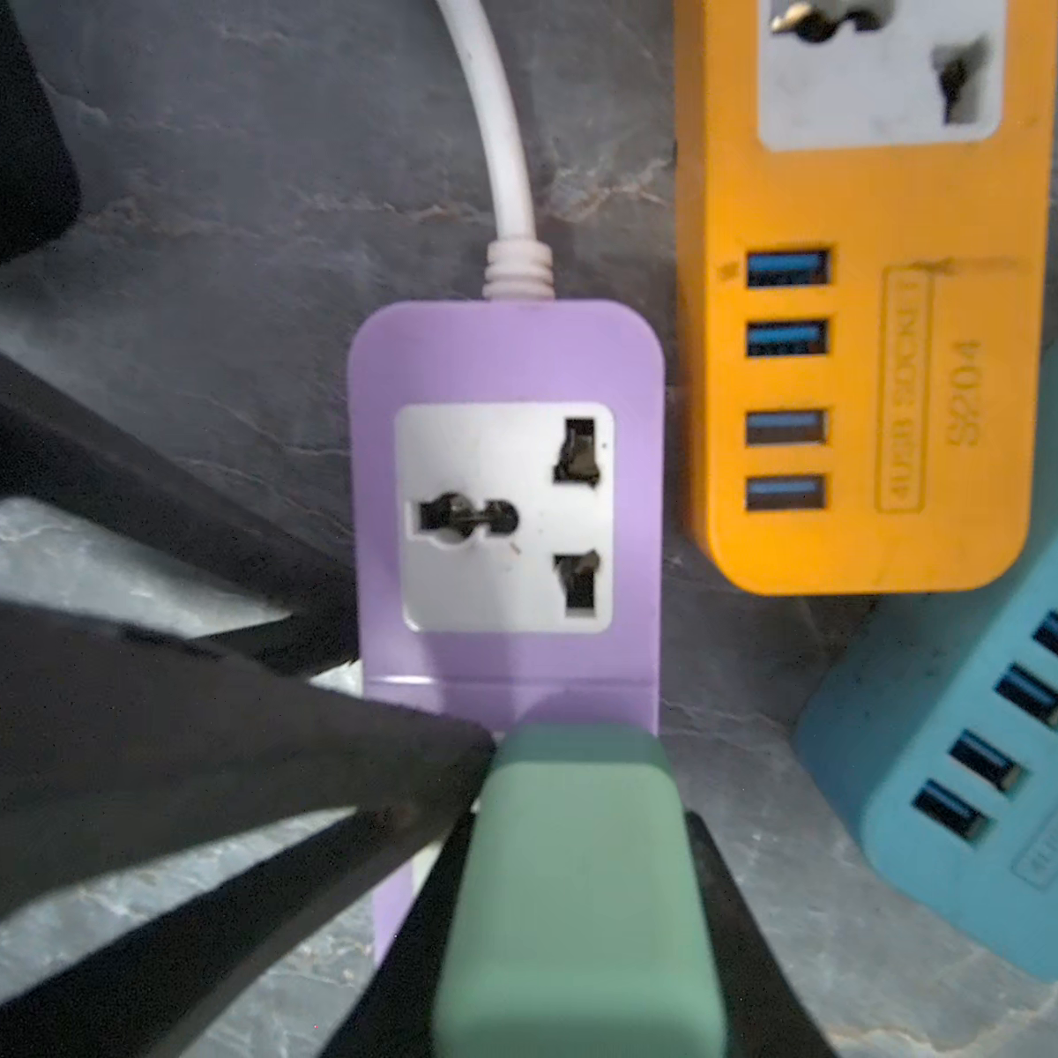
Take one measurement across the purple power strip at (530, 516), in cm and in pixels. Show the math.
Real size ≈ 4.7 cm
Opposite edges: (354, 516), (661, 516)
Size in pixels = 661 − 354 = 307 px
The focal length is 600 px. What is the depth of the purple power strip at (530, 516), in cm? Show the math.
Depth = focal length × real size ÷ size in pixels = 600 × 4.7 ÷ 307 = 9.2 cm
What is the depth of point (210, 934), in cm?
7.2
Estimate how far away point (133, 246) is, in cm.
12.1
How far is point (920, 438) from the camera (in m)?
0.089
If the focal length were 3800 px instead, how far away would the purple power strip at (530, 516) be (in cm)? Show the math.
Depth = focal length × real size ÷ size in pixels = 3800 × 4.7 ÷ 307 = 58.2 cm
